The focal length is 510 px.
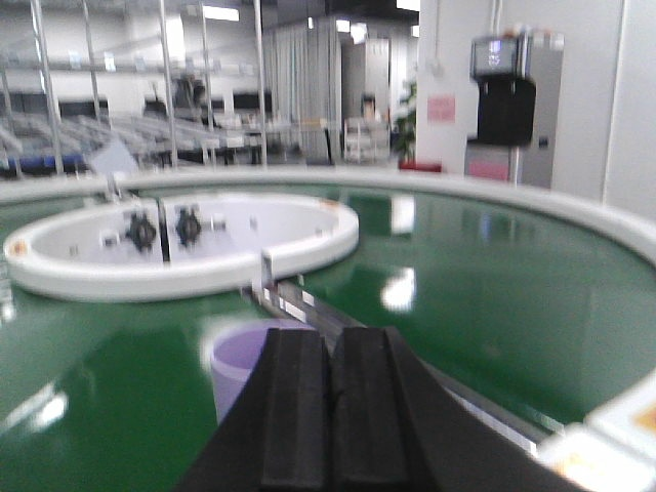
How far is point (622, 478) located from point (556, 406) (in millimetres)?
146

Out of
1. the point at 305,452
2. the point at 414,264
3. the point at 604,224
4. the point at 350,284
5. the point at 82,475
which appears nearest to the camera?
the point at 305,452

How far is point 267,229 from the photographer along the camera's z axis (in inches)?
51.89

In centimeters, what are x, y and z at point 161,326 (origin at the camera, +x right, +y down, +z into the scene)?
(-20.0, 11.9, 61.9)

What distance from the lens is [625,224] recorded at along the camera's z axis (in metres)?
0.957

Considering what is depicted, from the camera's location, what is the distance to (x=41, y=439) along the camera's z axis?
412 mm

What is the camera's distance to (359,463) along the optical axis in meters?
0.078

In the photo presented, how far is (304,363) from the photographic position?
0.101 m

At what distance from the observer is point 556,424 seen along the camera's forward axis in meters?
0.431

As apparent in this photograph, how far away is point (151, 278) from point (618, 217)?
0.888 metres

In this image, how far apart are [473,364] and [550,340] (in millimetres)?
104

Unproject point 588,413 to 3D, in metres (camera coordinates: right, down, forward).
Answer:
(0.229, 0.161, 0.445)

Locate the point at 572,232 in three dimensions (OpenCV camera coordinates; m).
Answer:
(0.505, 0.008, 1.046)

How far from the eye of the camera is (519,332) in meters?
0.593

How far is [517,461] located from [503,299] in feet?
2.142

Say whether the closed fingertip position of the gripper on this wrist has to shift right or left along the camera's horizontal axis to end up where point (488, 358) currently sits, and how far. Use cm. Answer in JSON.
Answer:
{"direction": "right", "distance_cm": 17.3}

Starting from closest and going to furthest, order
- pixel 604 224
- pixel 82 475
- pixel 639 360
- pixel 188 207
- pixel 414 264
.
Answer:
pixel 82 475 → pixel 639 360 → pixel 414 264 → pixel 604 224 → pixel 188 207

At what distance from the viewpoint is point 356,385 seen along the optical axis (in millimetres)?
96

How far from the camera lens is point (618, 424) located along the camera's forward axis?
363 mm

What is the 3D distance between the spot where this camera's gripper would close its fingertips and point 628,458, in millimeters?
310

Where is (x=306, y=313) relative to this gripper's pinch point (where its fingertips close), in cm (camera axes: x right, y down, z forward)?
(-2.4, 7.9, 53.0)

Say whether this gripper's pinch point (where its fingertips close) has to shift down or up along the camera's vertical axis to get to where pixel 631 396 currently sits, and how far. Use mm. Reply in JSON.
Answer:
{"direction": "down", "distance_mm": 100}

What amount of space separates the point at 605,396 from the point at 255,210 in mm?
999

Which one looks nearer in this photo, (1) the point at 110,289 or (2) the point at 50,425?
(2) the point at 50,425

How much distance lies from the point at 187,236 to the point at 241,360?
3.031 feet

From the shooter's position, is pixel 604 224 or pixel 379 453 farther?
pixel 604 224
